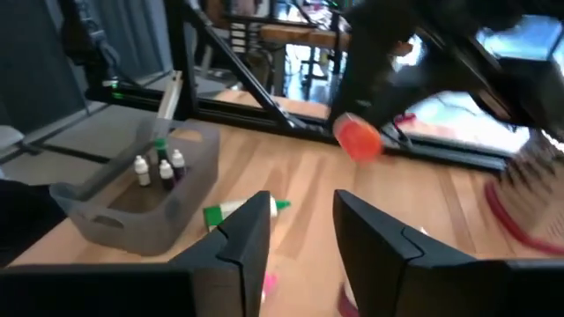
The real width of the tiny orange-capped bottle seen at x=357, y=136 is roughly 20 mm.
